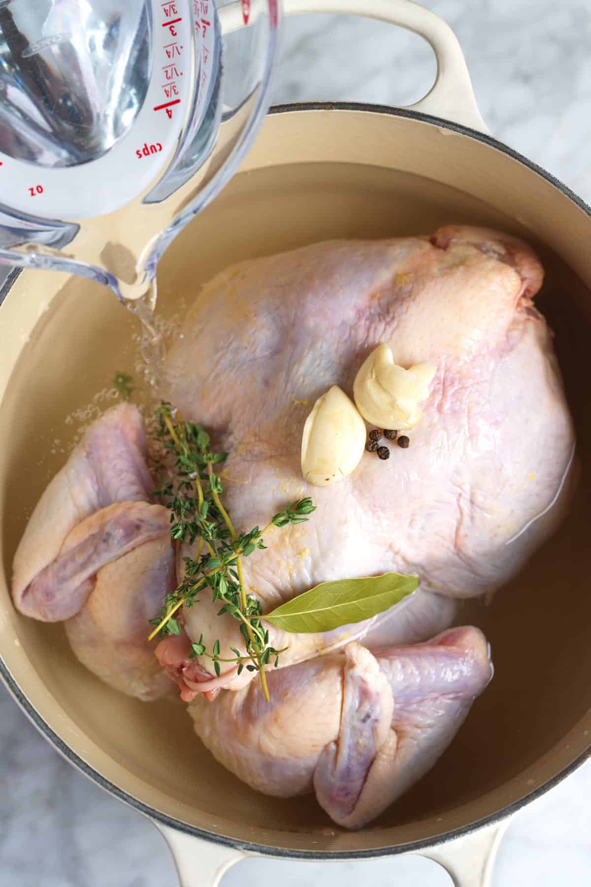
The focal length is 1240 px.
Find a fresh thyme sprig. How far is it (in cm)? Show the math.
Location: (216, 541)
Opposite edges: (166, 403), (267, 698)
Apparent span = √((267 - 166)² + (698 - 403)²) = 312 px
Actual span ≈ 11.3 cm
Distance from the camera = focal length · actual span / apparent span = 1240 · 11.3 / 312 = 44.9 cm
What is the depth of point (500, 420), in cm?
46.2
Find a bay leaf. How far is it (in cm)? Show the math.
Location: (342, 603)
Opposite edges: (266, 621), (416, 582)
Apparent span = √((416 - 266)² + (621 - 582)²) = 155 px
Actual span ≈ 5.6 cm
Distance from the camera = focal length · actual span / apparent span = 1240 · 5.6 / 155 = 44.8 cm
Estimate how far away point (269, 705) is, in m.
0.463
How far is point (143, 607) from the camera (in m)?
0.482
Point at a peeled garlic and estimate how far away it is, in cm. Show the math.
Location: (331, 439)
Opposite edges: (322, 486), (341, 390)
Apparent span = √((341 - 322)² + (486 - 390)²) = 98 px
Actual span ≈ 3.5 cm
Distance from the camera = focal length · actual span / apparent span = 1240 · 3.5 / 98 = 44.3 cm
